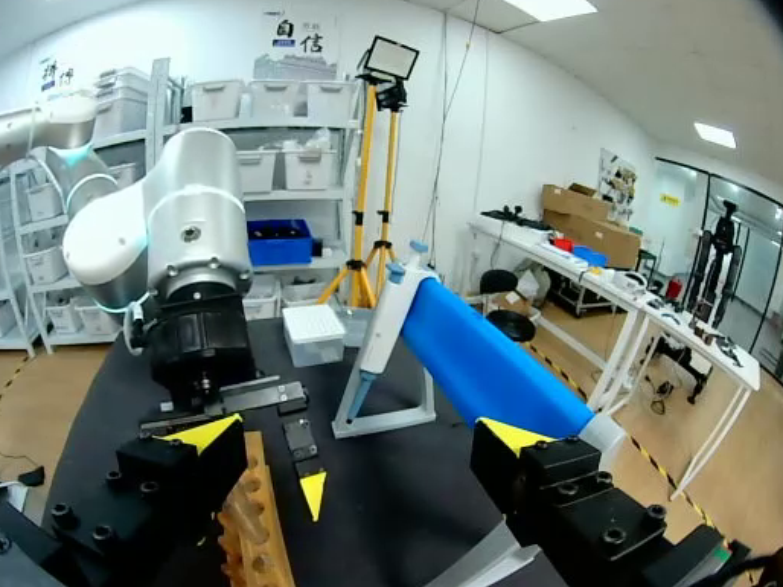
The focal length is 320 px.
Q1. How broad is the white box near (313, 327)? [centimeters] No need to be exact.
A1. About 11 cm

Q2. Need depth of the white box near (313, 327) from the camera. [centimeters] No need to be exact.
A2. About 62 cm

